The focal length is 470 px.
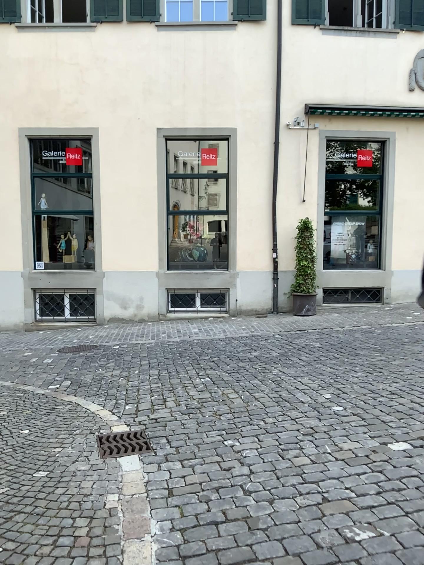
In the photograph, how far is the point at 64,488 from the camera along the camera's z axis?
297 cm

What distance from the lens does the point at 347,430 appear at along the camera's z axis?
365 cm

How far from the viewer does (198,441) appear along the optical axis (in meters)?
3.65

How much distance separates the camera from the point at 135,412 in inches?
174

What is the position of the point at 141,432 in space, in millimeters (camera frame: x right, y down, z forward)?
(-591, 1253, 3879)

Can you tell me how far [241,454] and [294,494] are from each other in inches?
26.5

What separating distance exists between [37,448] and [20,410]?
1.05 meters

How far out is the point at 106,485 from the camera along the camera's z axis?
9.82 ft

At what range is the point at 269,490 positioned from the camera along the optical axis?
2814 millimetres

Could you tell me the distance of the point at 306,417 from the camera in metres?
4.01

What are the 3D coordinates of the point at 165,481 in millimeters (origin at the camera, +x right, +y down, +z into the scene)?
(-303, 1283, 3008)

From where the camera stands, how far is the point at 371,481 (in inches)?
111

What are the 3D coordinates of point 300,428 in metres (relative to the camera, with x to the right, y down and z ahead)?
(0.70, 1.18, 3.77)

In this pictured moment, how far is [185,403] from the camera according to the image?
15.2 feet
